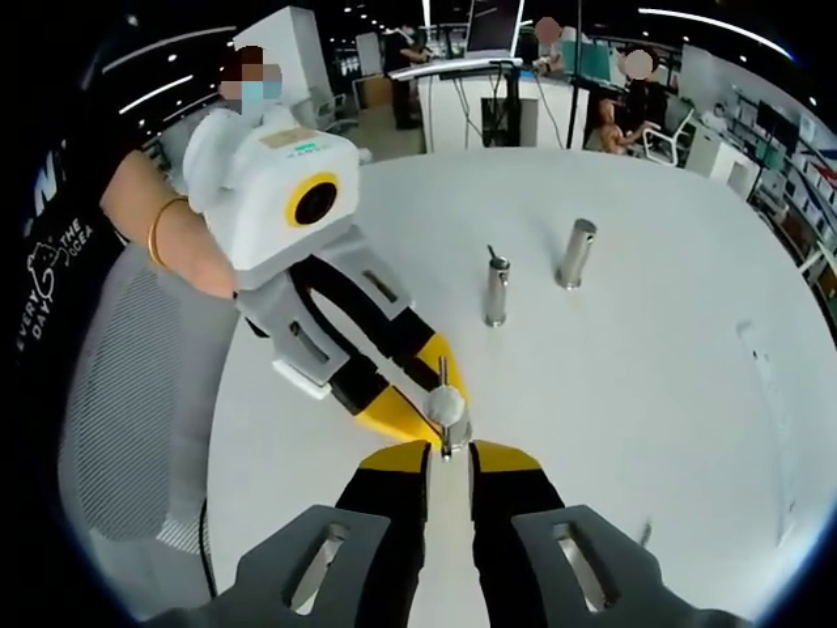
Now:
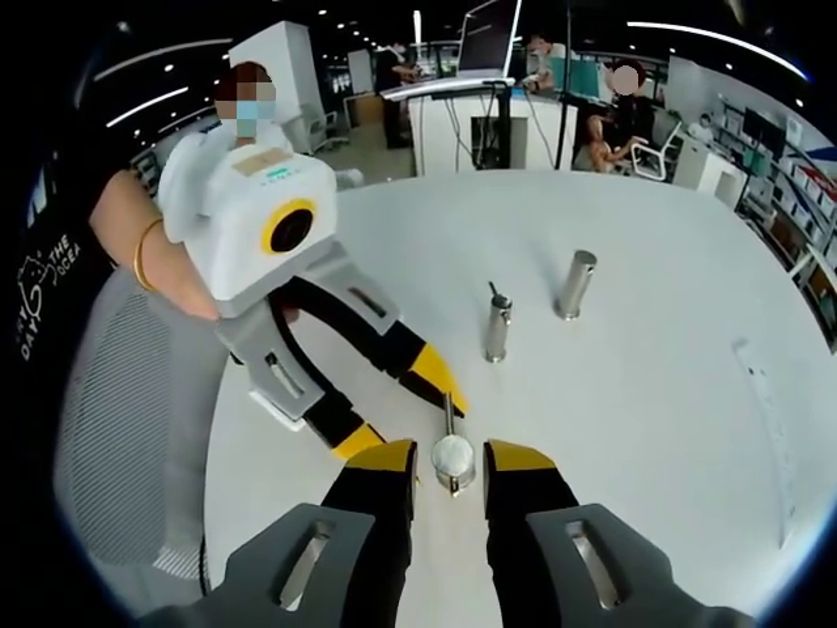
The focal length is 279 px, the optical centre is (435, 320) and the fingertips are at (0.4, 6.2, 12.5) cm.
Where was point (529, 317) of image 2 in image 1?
[529, 284]
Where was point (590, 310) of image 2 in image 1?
[591, 281]
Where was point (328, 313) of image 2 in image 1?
[342, 295]
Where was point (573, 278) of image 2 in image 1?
[573, 247]
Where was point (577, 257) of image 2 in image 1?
[577, 225]
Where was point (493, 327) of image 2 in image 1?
[493, 291]
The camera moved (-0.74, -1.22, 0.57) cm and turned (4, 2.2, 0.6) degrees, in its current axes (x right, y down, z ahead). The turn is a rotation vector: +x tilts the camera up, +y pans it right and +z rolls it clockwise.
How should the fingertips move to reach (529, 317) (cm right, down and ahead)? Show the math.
In image 1: (529, 284)
Lens distortion: too large to triangulate
Estimated depth ≈ 24.2 cm
Right of the camera ≈ 8.4 cm
Down from the camera ≈ -0.3 cm
Offset = (right, down, depth) − fingertips = (8.4, -0.3, 24.2) − (0.4, 6.2, 12.5) = (8.0, -6.5, 11.7) cm
Would the fingertips close on that exact spot? no
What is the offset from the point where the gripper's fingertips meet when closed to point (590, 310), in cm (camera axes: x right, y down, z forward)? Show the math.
In image 1: (591, 281)
Lens distortion: too large to triangulate
Estimated depth ≈ 24.1 cm
Right of the camera ≈ 15.0 cm
Down from the camera ≈ -0.9 cm
Offset = (right, down, depth) − fingertips = (15.0, -0.9, 24.1) − (0.4, 6.2, 12.5) = (14.6, -7.1, 11.6) cm
Would the fingertips close on that exact spot? no
